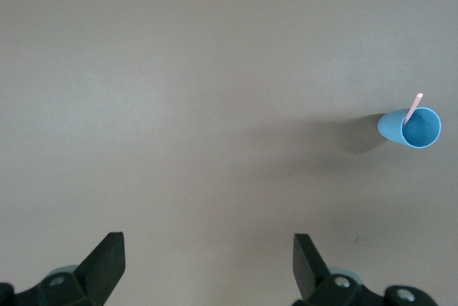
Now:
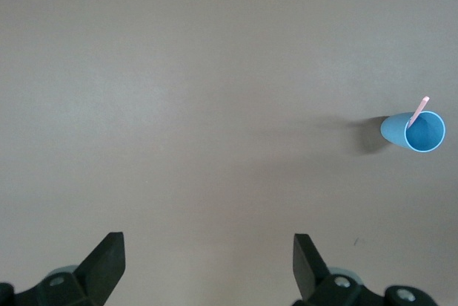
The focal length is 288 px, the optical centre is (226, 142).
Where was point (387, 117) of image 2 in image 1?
[383, 115]
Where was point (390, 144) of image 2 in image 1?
[387, 141]
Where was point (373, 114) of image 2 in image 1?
[370, 111]
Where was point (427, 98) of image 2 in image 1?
[420, 94]
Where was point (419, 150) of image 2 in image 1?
[415, 146]
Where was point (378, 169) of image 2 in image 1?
[376, 167]
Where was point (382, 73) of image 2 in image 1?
[377, 71]
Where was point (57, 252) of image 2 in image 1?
[59, 257]
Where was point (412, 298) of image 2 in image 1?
on the gripper
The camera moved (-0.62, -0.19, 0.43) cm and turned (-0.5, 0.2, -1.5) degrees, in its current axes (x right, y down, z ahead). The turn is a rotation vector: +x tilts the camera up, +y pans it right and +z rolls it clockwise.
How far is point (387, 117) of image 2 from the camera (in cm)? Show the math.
In image 1: (383, 115)
Lens distortion: small
With the camera's turn undone = (383, 115) rotated by (0.5, -0.2, 1.5) degrees = (383, 117)
Parallax in x = 383 - 387 = -4 px, too small to triangulate
Estimated depth: about 62.7 cm
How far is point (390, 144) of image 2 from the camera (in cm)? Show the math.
In image 1: (387, 141)
Lens distortion: small
With the camera's turn undone = (387, 141) rotated by (0.5, -0.2, 1.5) degrees = (386, 143)
Parallax in x = 386 - 390 = -4 px, too small to triangulate
Estimated depth: about 63.3 cm
